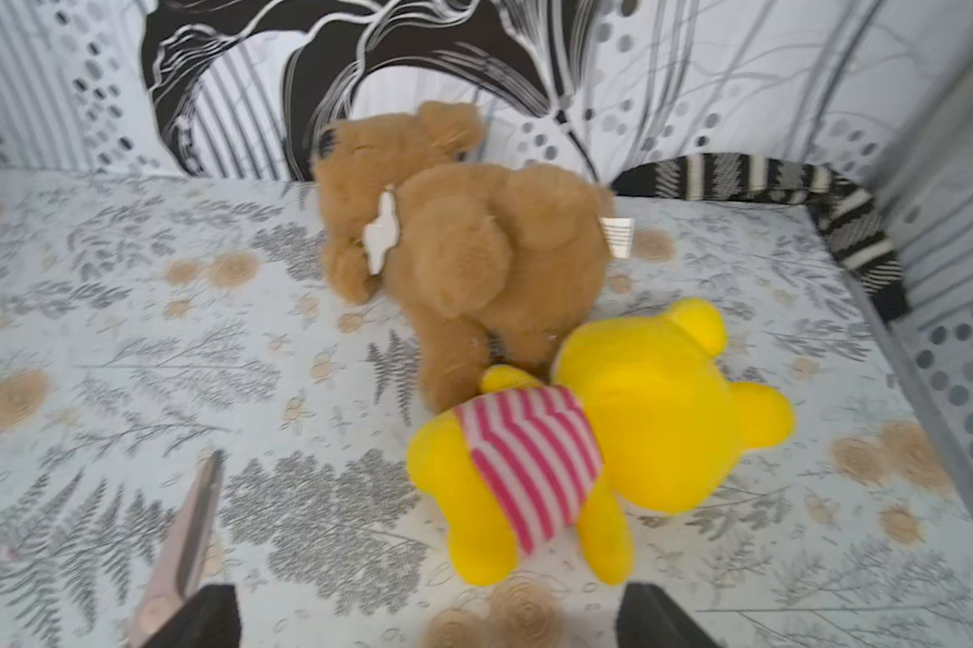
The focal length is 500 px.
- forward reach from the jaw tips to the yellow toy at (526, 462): 12.0 cm.
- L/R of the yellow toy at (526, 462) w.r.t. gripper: Right.
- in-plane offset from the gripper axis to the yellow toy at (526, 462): 4.4 cm right, 6.8 cm down.
